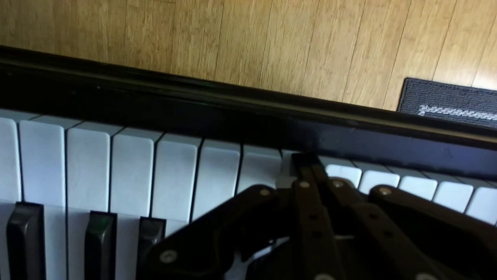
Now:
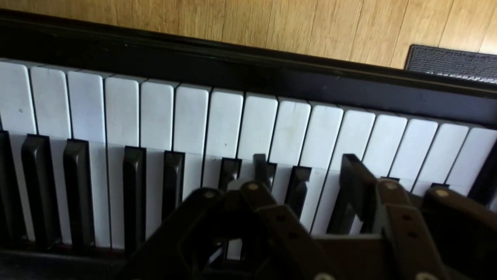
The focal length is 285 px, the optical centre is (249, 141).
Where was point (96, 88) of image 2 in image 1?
[55, 141]
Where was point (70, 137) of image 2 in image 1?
[20, 199]
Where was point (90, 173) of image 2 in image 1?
[45, 242]
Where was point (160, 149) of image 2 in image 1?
[135, 215]
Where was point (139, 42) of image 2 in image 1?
[114, 84]
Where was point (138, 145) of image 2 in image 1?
[107, 210]
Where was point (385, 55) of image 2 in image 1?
[380, 87]
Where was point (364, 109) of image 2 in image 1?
[383, 167]
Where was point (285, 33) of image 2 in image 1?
[280, 63]
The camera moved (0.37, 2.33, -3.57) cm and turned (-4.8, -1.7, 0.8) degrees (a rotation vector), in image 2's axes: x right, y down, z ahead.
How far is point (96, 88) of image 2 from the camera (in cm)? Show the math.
Match in image 1: (55, 141)
Lens distortion: small
Without the rotation = (55, 141) rotated by (4.8, 1.7, -0.8) degrees = (66, 120)
Disparity in y = 120 − 88 = 32 px
Pixels from centre = 120 − 141 = -21 px
Depth = (focal length × move down − pixels from centre × move ahead) / disparity = (285 × 2.33 − (-21) × (-3.57)) / 32 = (664.05 − 74.97) / 32 = 589.08 / 32 = 18.4 cm
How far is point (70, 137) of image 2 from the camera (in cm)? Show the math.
Match in image 1: (20, 199)
Lens distortion: small
Without the rotation = (20, 199) rotated by (4.8, 1.7, -0.8) degrees = (37, 176)
Disparity in y = 176 − 137 = 39 px
Pixels from centre = 176 − 141 = 35 px
Depth = (focal length × move down − pixels from centre × move ahead) / disparity = (285 × 2.33 − 35 × (-3.57)) / 39 = (664.05 − (-124.95)) / 39 = 789 / 39 = 20.2 cm
